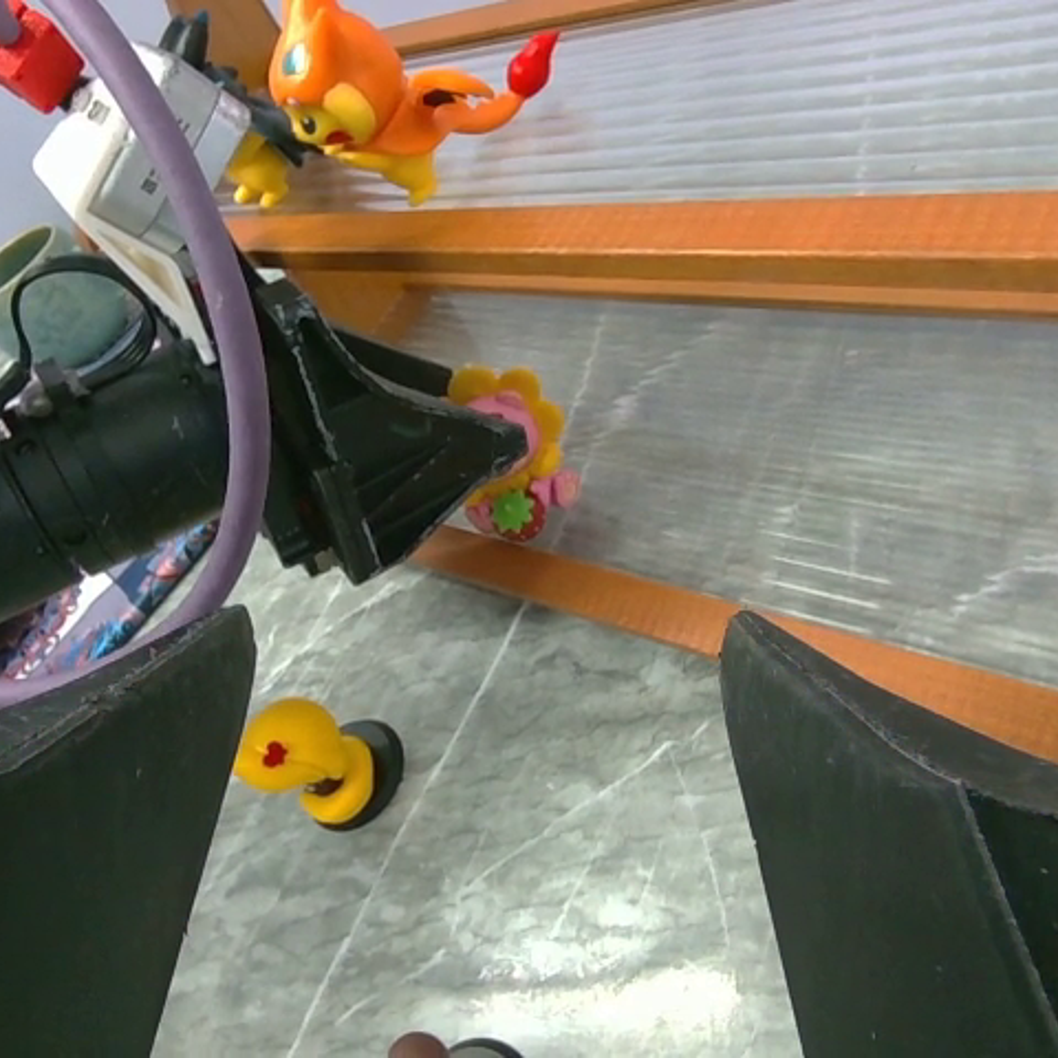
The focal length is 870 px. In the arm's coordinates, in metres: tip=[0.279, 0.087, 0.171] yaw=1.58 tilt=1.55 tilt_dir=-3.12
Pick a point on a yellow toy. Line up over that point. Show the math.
Yellow toy: pixel (344, 770)
Going straight down, the gripper lands at: (736, 890)
Error right in the image ≈ -0.135 m
Error up in the image ≈ 0.051 m
Image right, in the arm's axes = (cos(yaw), sin(yaw)) = (cos(1.58), sin(1.58)) = (-0.009, 1.000)
Image up, in the arm's axes = (-sin(yaw), cos(yaw)) = (-1.000, -0.009)
Move = error right × image right + error up × image up = -0.135 × (-0.009, 1.000) + 0.051 × (-1.000, -0.009) = (-0.050, -0.135) m
New position = tip + move = (0.279, 0.087) + (-0.050, -0.135) = (0.229, -0.048) m
Length of the move = √((-0.050)² + (-0.135)²) = 0.144 m
Lined up to begin with (within 0.02 m)? 0.144 ≥ 0.02, so no
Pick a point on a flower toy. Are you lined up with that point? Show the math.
Flower toy: pixel (510, 508)
Going straight down, the gripper lands at: (736, 890)
Error right in the image ≈ -0.058 m
Error up in the image ≈ 0.140 m
Image right, in the arm's axes = (cos(yaw), sin(yaw)) = (cos(1.58), sin(1.58)) = (-0.009, 1.000)
Image up, in the arm's axes = (-sin(yaw), cos(yaw)) = (-1.000, -0.009)
Move = error right × image right + error up × image up = -0.058 × (-0.009, 1.000) + 0.140 × (-1.000, -0.009) = (-0.139, -0.059) m
New position = tip + move = (0.279, 0.087) + (-0.139, -0.059) = (0.140, 0.028) m
Length of the move = √((-0.139)² + (-0.059)²) = 0.151 m
Lined up (within 0.02 m)? 0.151 ≥ 0.02, so no
